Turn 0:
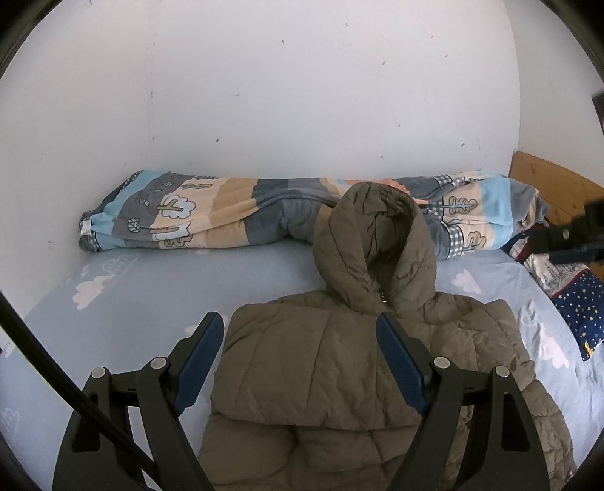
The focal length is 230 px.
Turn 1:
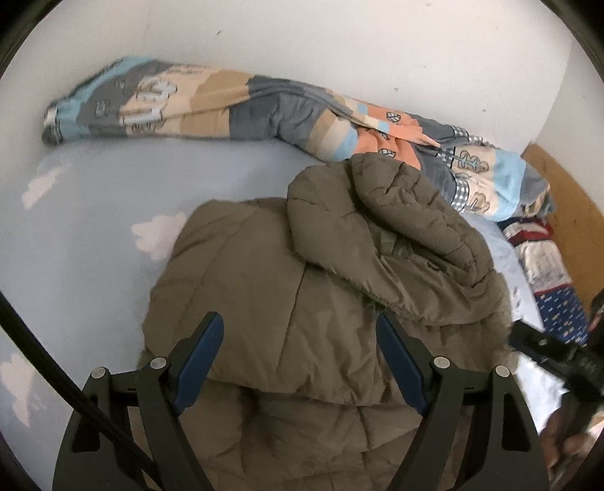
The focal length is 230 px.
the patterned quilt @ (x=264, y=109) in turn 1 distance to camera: 41.5cm.
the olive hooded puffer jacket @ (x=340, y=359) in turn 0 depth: 24.4cm.
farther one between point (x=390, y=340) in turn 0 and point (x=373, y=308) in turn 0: Point (x=373, y=308) in turn 0.
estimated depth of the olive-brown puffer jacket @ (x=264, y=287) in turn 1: 17.1cm.
